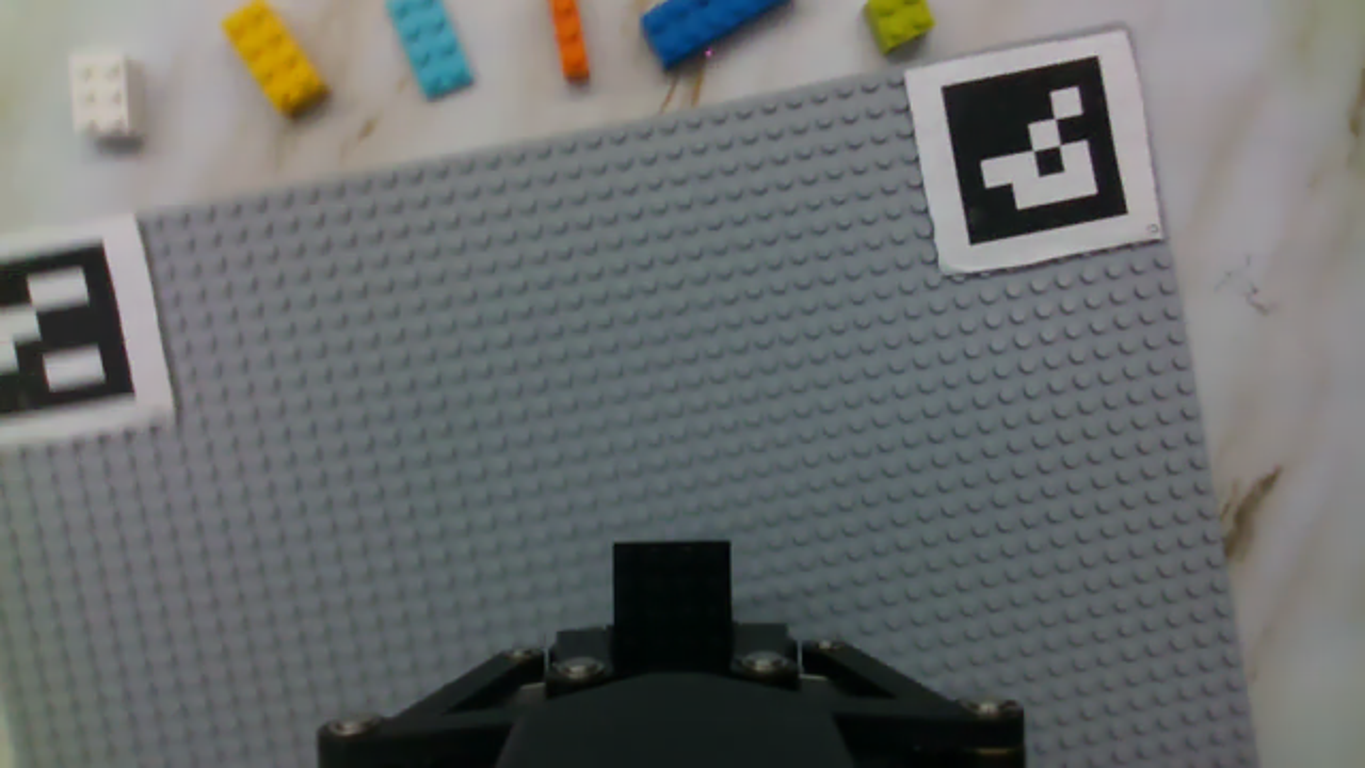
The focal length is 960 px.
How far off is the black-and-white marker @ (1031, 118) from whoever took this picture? 30.1 cm.
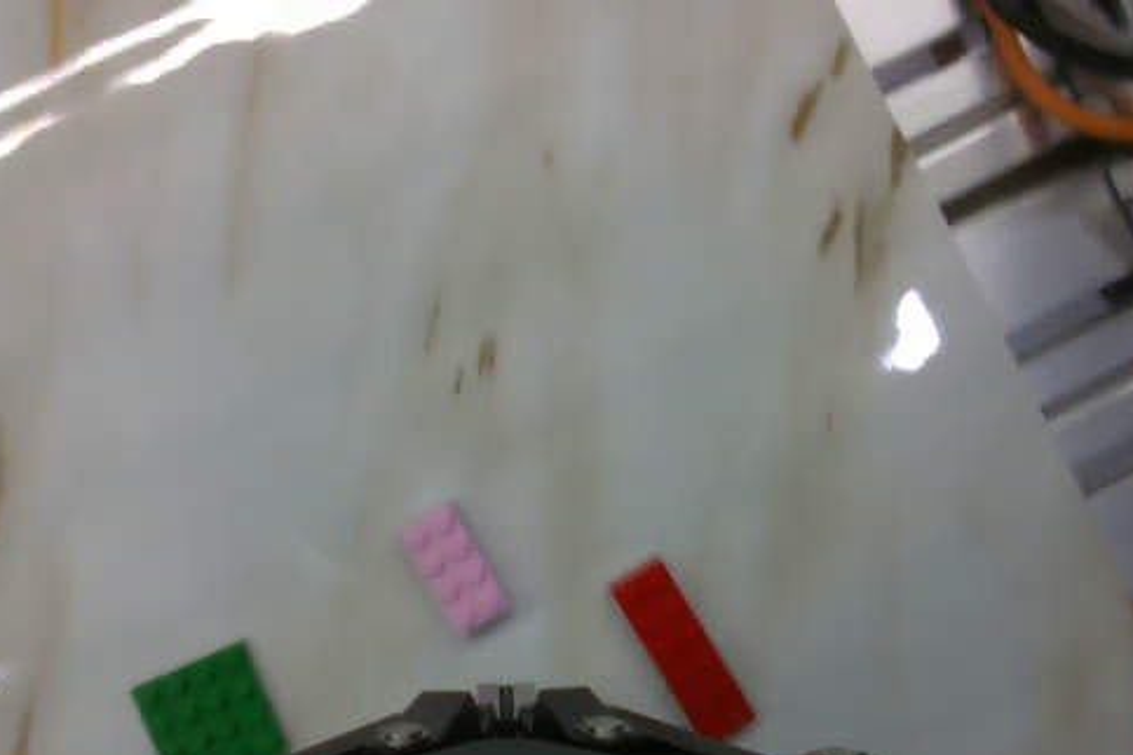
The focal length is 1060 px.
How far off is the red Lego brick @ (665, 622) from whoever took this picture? 28.2 cm.
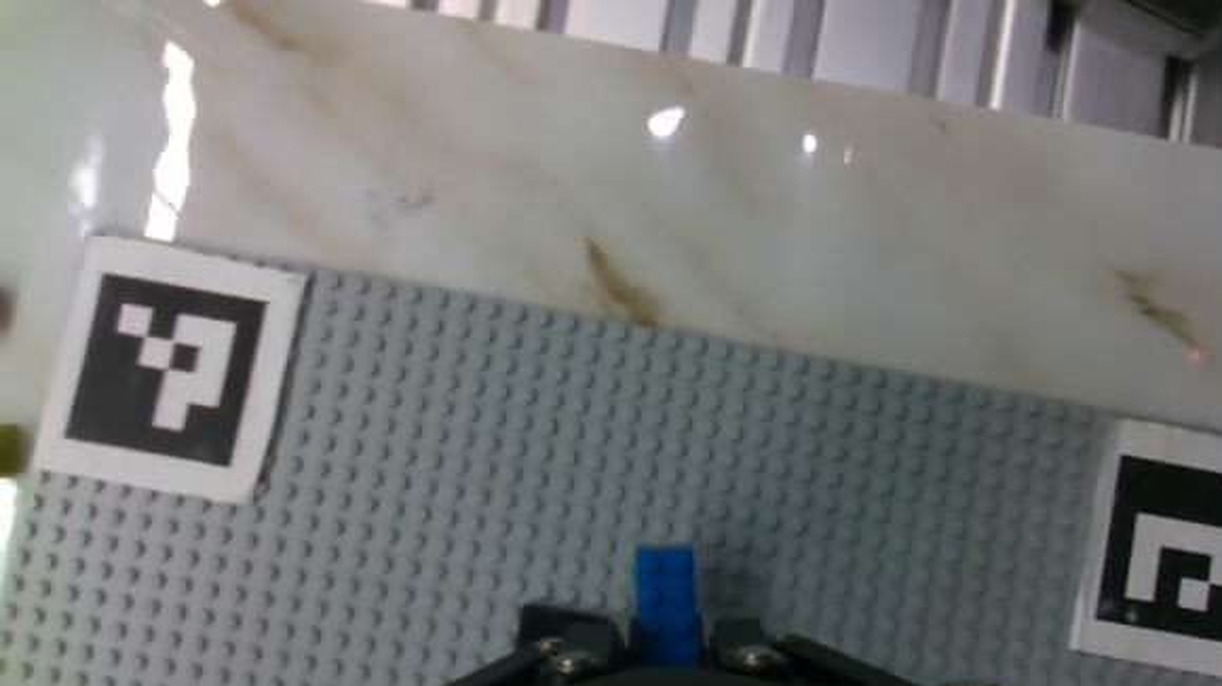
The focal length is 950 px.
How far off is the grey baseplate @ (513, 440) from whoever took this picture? 28.8 cm.
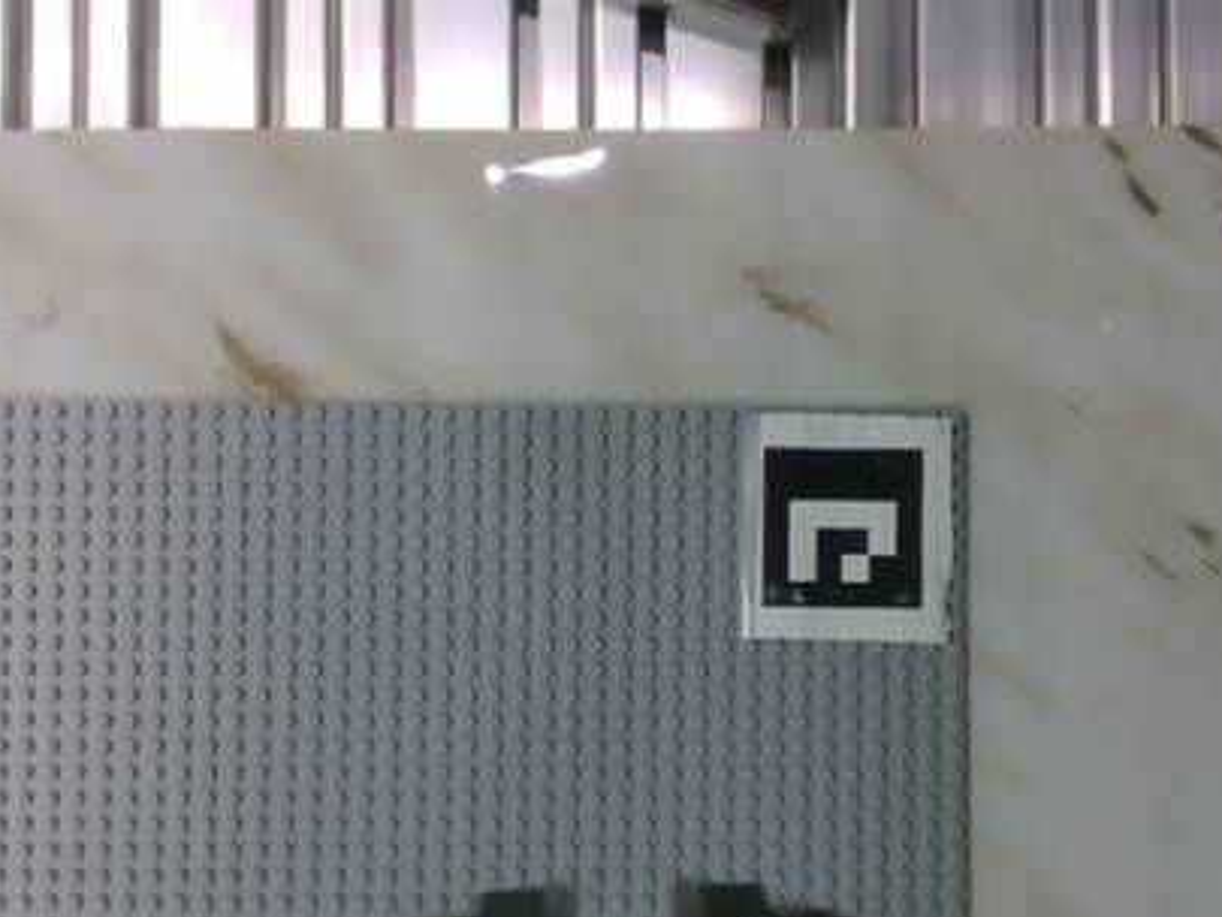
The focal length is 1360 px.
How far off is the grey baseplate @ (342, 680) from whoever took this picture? 42.6 cm.
